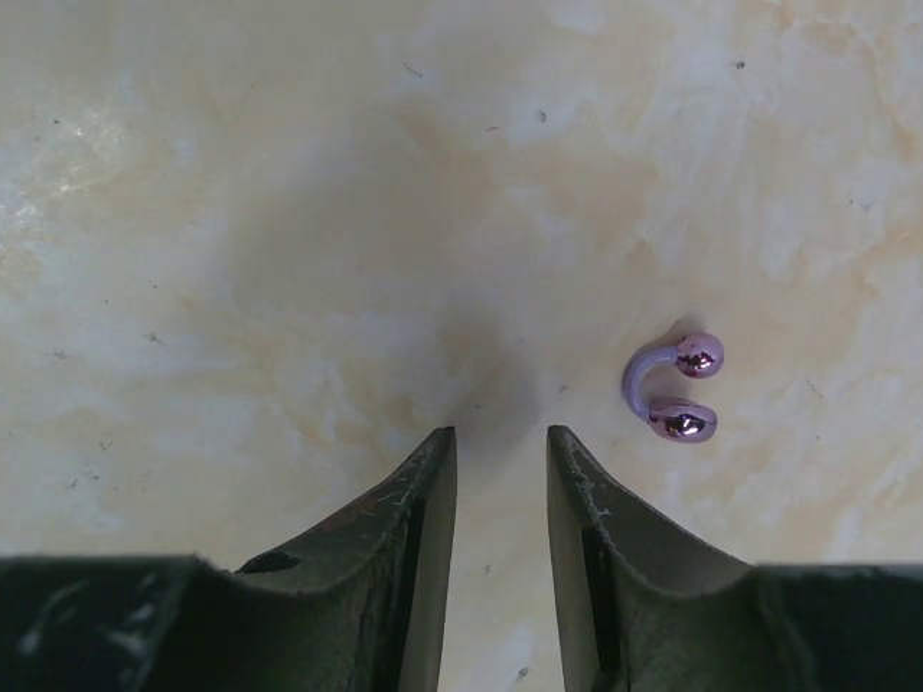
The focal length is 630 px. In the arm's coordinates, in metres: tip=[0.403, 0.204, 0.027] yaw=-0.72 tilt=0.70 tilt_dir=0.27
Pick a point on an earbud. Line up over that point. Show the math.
Earbud: at (679, 418)
Where the gripper would land: (487, 424)
Error right in the image ≈ 0.054 m
Error up in the image ≈ -0.005 m
Image right, in the arm's axes = (cos(yaw), sin(yaw)) = (cos(-0.72), sin(-0.72)) = (0.752, -0.659)
Image up, in the arm's axes = (-sin(yaw), cos(yaw)) = (0.659, 0.752)
Move = error right × image right + error up × image up = 0.054 × (0.752, -0.659) + (-0.005) × (0.659, 0.752) = (0.037, -0.039) m
Goal = tip + move = (0.403, 0.204) + (0.037, -0.039) = (0.440, 0.165) m
Length of the move = √(0.037² + (-0.039)²) = 0.054 m
Lined up before the move (within 0.02 m)? 0.054 ≥ 0.02, so no
